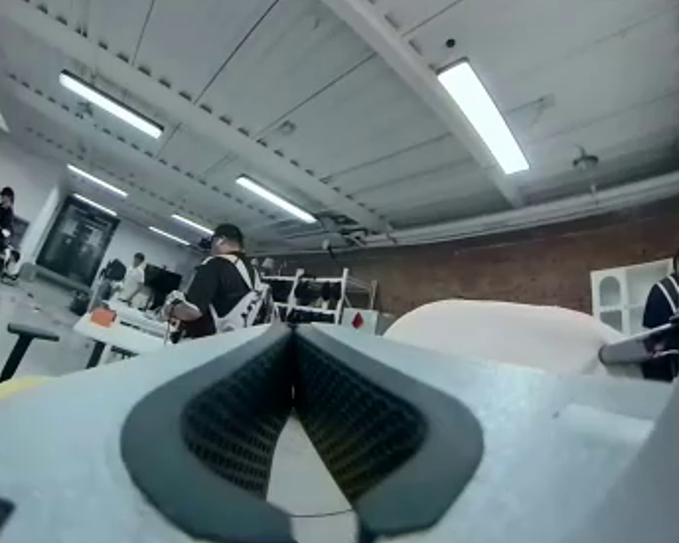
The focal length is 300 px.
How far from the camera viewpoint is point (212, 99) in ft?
7.61

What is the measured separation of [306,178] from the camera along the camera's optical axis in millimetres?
3477

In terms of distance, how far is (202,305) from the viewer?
4.862ft

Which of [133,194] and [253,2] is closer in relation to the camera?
[253,2]

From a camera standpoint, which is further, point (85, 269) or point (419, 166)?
point (85, 269)

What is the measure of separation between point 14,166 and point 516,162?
24.016 ft

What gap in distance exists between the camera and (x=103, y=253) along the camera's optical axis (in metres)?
4.79

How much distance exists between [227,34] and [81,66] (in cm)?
189.0

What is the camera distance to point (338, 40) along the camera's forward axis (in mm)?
1583

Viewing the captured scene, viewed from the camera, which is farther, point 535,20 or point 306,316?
point 306,316

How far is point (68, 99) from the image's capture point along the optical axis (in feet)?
7.92

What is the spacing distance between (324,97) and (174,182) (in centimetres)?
326.4

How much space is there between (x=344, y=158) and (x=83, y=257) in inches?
207.47

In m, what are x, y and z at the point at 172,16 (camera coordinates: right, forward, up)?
(-1.198, 1.402, 1.796)

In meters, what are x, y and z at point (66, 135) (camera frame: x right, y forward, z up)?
(-4.426, 3.235, 1.916)

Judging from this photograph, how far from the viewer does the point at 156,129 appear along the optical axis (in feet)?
7.65

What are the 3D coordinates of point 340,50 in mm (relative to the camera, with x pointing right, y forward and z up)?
(53, 1665, 1492)

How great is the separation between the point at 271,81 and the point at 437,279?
294.9cm

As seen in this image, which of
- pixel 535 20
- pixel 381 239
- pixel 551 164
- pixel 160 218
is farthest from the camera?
pixel 160 218

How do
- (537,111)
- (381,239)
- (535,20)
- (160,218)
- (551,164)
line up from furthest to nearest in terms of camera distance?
(160,218) > (381,239) > (551,164) > (537,111) > (535,20)

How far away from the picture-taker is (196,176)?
4.03 m

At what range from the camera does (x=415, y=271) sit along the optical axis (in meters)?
3.99

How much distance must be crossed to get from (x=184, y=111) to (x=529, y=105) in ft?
10.21
